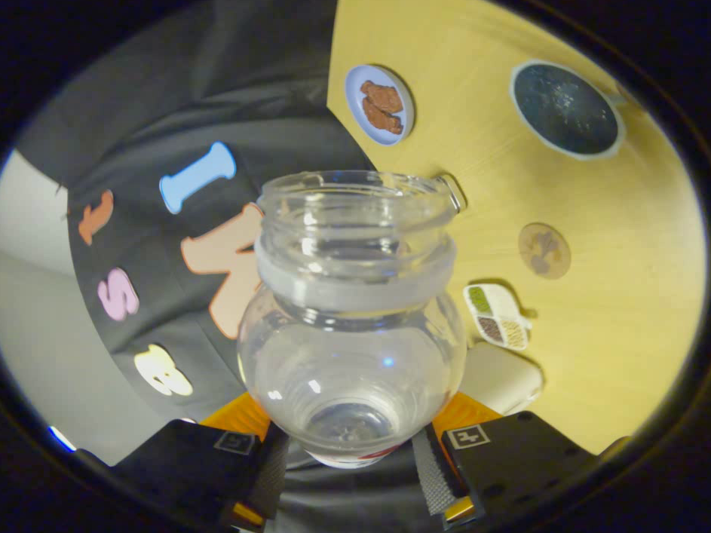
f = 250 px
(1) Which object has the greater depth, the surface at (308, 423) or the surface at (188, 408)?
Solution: the surface at (188, 408)
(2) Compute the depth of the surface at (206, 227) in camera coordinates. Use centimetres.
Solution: approx. 65.5cm
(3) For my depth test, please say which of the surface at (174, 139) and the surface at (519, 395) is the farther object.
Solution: the surface at (174, 139)
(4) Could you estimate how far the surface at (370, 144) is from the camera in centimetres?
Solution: approx. 53.4cm
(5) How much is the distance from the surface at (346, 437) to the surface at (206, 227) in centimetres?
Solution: approx. 77.2cm
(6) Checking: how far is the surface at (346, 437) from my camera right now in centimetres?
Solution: approx. 6.6cm
